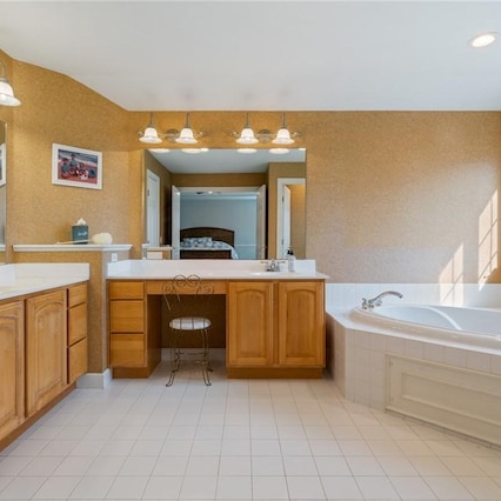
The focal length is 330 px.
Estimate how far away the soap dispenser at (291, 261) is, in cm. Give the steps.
Opposite edges: (290, 248), (290, 272)
Physical span ≈ 22.7 cm
Span in pixels = 272 − 248 = 24 px
Distance from the camera = focal length × physical span ÷ span in pixels = 330 × 22.7 ÷ 24 = 312.1 cm
